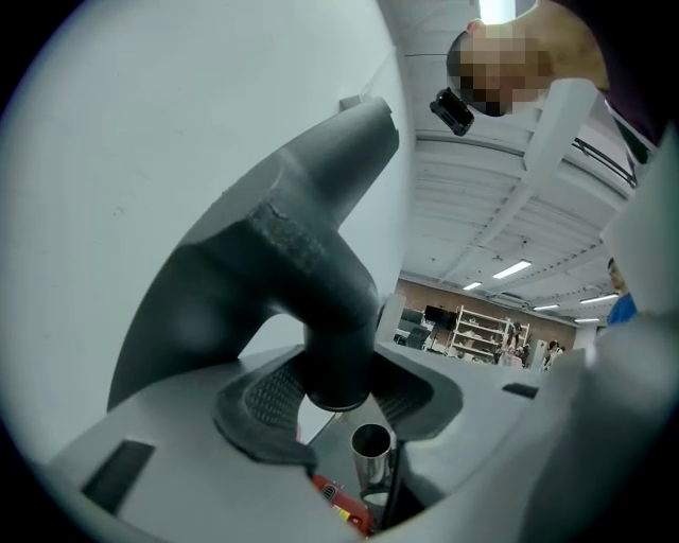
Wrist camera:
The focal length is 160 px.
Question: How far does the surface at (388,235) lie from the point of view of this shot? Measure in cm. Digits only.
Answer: 88.9

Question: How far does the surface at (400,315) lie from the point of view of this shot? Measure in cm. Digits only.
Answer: 104.9

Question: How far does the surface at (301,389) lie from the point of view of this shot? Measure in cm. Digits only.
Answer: 9.5

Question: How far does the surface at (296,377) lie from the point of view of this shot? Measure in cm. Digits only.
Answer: 9.0

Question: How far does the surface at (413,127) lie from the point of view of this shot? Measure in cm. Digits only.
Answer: 102.3

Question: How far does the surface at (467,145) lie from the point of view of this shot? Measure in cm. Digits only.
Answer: 102.0

